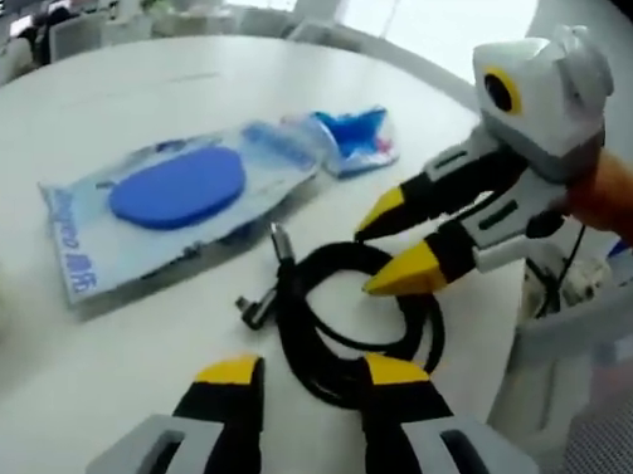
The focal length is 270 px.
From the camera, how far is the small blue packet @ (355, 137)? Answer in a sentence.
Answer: The estimated depth of the small blue packet @ (355, 137) from the camera is 290 mm.
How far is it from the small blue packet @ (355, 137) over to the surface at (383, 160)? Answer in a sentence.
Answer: Measured in 3D, the distance from the small blue packet @ (355, 137) to the surface at (383, 160) is 42 mm.
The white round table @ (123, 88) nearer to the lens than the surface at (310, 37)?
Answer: yes
